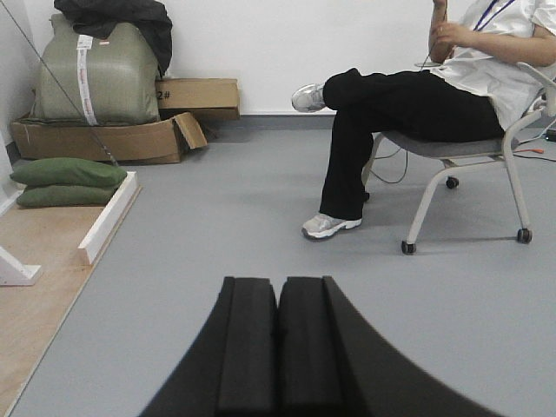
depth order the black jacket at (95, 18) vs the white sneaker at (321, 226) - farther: the black jacket
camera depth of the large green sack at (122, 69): 2.25 m
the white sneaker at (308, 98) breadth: 0.13 m
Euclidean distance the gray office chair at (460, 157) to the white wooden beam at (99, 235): 1.37 m
